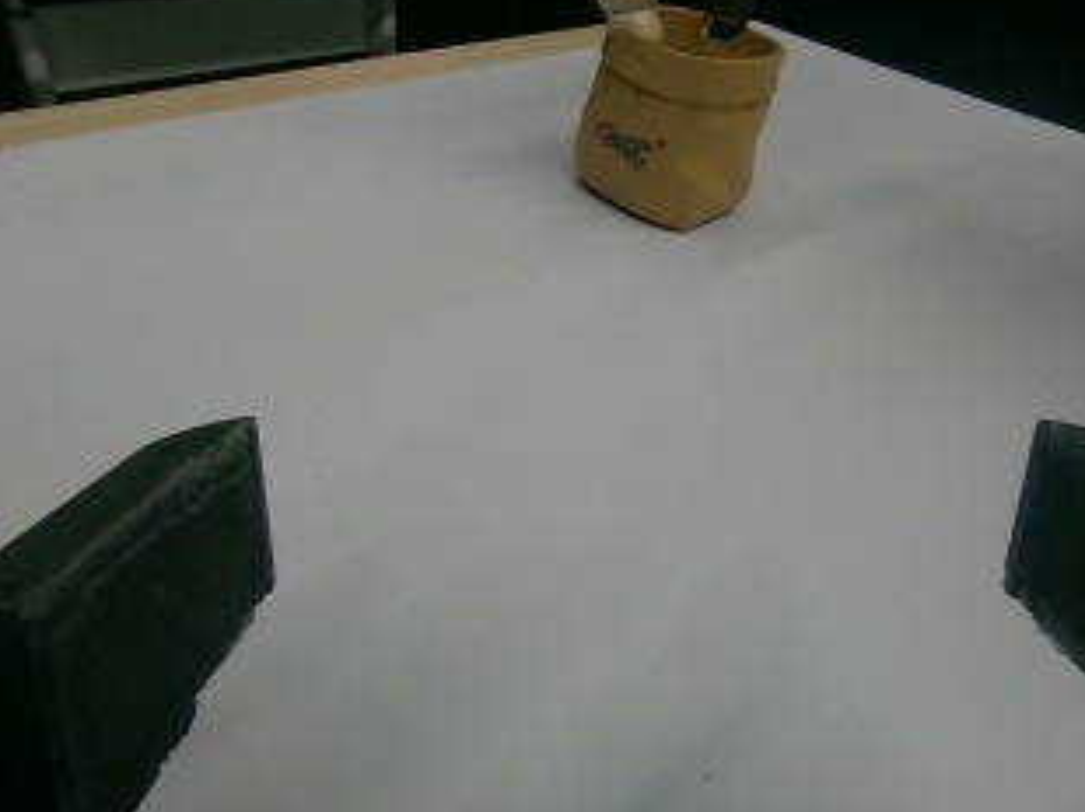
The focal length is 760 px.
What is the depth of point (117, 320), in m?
0.252
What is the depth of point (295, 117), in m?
0.395
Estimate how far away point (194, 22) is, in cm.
156.2
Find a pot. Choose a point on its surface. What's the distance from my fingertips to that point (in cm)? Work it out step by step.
Where the fingertips would meet: pixel (635, 446), depth ≈ 11.4 cm
Pot: pixel (677, 124), depth ≈ 31.8 cm
Forward = object depth − fingertip depth = 31.8 − 11.4 = 20.4 cm
Right of the fingertips ≈ 3.5 cm
Down from the fingertips ≈ -12.1 cm
Total distance = √(forward² + right² + down²) = √(20.4² + 3.5² + (-12.1)²) = 24.0 cm
